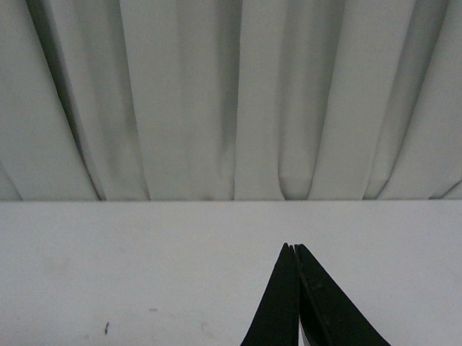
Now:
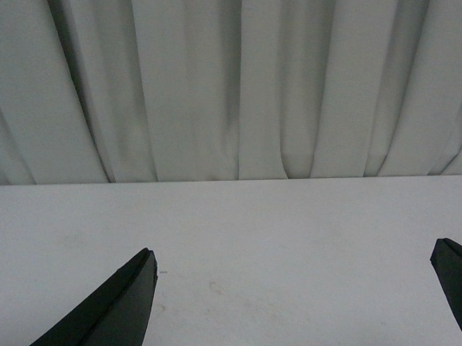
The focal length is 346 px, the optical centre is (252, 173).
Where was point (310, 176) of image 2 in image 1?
[308, 197]
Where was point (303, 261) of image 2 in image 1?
hidden
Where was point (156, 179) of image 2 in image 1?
[148, 198]
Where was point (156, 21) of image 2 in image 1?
[148, 41]
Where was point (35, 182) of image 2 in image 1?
[21, 198]
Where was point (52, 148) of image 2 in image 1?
[38, 165]
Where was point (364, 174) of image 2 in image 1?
[364, 197]
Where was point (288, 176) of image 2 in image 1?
[285, 198]
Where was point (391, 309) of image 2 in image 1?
out of view
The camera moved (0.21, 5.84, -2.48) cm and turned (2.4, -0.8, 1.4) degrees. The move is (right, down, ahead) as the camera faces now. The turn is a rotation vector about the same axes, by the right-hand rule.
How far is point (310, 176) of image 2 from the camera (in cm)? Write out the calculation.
In image 1: (308, 197)
Lens distortion: small
Corrected for the turn = (308, 197) rotated by (-2.4, 0.8, -1.4) degrees = (314, 210)
Shift in y = 210 − 176 = 34 px
Pixels from centre = 210 − 173 = 37 px
Depth = (focal length × move down − pixels from centre × move ahead) ÷ shift = (346 × 5.84 − 37 × (-2.48)) ÷ 34 = (2020.64 − (-91.76)) ÷ 34 = 2112.4 ÷ 34 = 62.1 cm
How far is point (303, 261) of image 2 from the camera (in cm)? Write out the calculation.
In image 1: hidden, so can't triangulate
Depth by eye ≈ 44.9 cm
